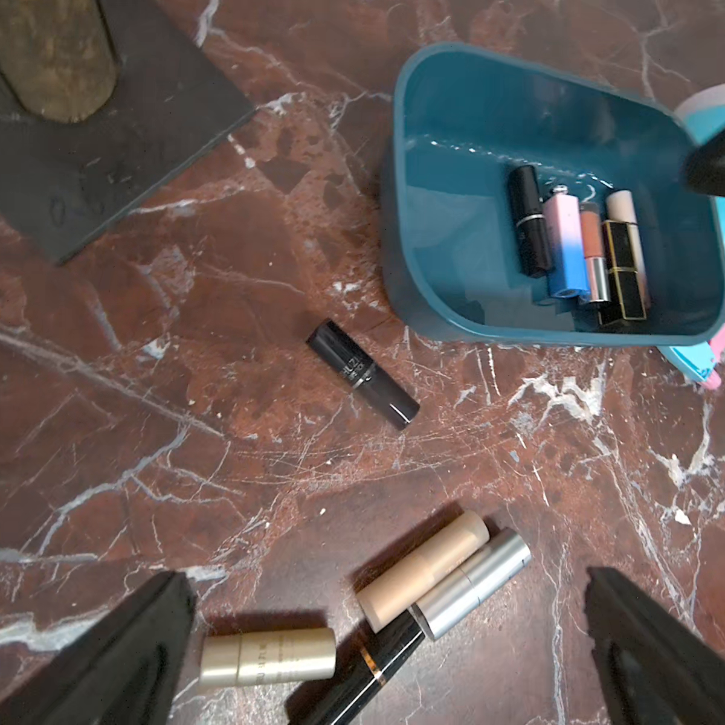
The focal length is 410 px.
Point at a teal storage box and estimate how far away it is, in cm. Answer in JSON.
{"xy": [486, 112], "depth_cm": 27.9}
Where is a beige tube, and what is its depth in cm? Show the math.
Position in the image: (402, 585)
Edge pixels: (365, 614), (481, 520)
Span in the image = √((481 - 365)² + (614 - 520)²) = 149 px
Actual span ≈ 8.2 cm
Depth = focal length · actual span / span in the image = 410 · 8.2 / 149 = 22.6 cm
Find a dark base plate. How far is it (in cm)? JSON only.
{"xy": [63, 177], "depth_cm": 21.4}
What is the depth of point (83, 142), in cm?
22.0
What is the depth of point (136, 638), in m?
0.077
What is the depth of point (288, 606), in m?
0.219
